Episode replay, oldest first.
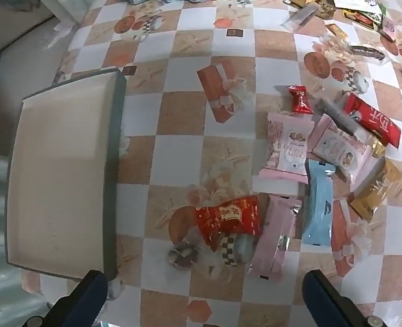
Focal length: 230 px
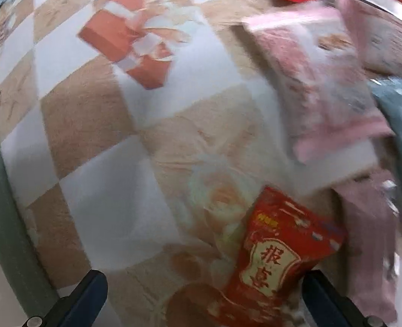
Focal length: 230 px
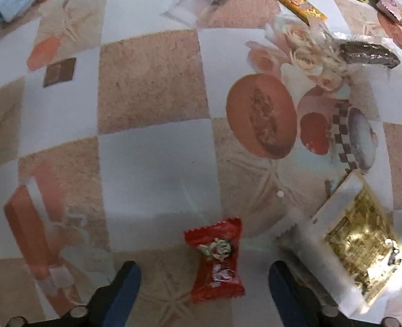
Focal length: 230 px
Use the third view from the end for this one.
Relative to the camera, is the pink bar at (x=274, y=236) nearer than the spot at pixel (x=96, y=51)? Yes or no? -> yes
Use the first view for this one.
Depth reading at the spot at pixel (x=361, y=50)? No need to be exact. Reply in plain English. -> It's 312 millimetres away.
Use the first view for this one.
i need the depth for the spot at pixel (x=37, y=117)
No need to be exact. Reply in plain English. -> The depth is 364 millimetres.
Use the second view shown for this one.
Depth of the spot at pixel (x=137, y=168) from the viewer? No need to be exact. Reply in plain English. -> It's about 198 millimetres away.
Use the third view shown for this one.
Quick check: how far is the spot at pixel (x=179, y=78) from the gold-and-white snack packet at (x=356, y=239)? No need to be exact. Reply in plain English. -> Around 139 millimetres, point to point.
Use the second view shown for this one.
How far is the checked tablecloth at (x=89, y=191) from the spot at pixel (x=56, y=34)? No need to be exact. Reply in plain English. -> roughly 234 millimetres
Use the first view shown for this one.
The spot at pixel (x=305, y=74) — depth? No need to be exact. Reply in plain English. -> Looks like 316 millimetres.
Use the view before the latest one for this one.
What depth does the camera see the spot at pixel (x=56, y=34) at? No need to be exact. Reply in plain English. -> It's roughly 242 millimetres from the lens.
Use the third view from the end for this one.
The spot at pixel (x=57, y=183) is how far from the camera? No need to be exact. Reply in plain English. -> Approximately 325 millimetres.
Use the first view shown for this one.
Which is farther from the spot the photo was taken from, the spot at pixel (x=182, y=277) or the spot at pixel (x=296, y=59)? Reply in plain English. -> It would be the spot at pixel (x=296, y=59).
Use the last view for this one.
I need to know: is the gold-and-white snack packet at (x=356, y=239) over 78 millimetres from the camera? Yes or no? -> yes
